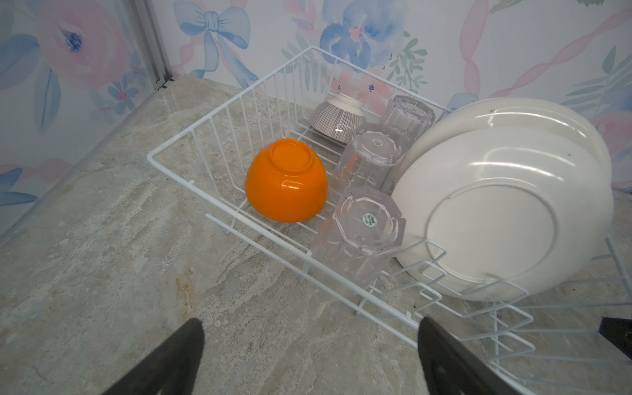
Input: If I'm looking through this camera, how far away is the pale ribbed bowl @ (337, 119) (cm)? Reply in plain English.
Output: The depth is 36.0 cm.
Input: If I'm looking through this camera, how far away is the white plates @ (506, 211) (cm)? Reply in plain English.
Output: The depth is 21.5 cm.
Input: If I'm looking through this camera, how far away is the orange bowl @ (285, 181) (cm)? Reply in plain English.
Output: The depth is 26.4 cm.
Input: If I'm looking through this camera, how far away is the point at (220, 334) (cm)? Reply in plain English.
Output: The depth is 22.2 cm.
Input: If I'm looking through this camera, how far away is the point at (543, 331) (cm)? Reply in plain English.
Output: The depth is 29.0 cm.
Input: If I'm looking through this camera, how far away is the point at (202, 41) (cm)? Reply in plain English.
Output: The depth is 44.3 cm.
